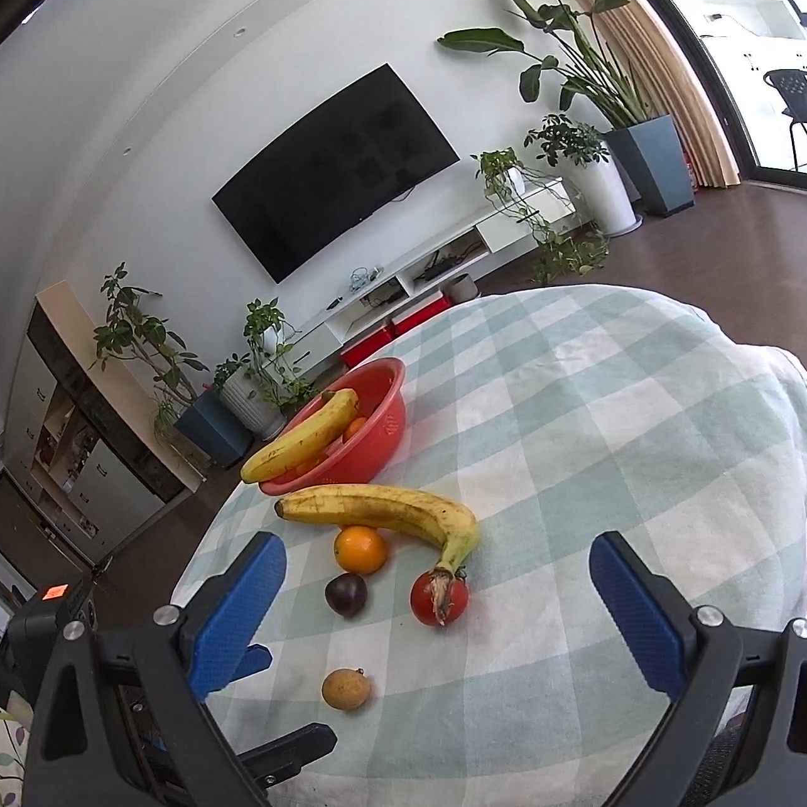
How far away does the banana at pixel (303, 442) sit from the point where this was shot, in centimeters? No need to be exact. It's 35 cm away.
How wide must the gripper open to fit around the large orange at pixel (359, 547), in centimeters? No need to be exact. About 4 cm, judging by the image.
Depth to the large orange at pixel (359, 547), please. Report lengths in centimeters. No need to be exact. The large orange at pixel (359, 547) sits about 24 cm away.
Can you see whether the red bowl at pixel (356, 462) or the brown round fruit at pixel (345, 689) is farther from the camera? The red bowl, I'd say.
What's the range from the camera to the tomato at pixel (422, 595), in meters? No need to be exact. It's about 0.18 m away.
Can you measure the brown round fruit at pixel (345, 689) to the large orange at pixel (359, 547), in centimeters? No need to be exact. Estimated: 10 cm.
